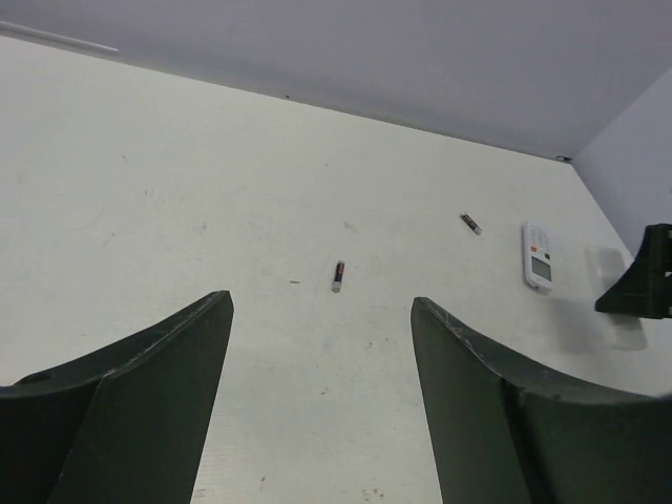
As the crow flies, the surface at (247, 357) to the surface at (356, 488) is 16.1cm.
Of the surface at (288, 140) and the surface at (247, 357), the camera is farther from the surface at (288, 140).
The surface at (670, 314) is at a depth of 43.3cm.
The camera sees the surface at (80, 59) at a depth of 56.5cm.
The estimated depth of the surface at (260, 266) from the camera is 48.1cm.
The camera depth at the surface at (356, 488) is 38.1cm.
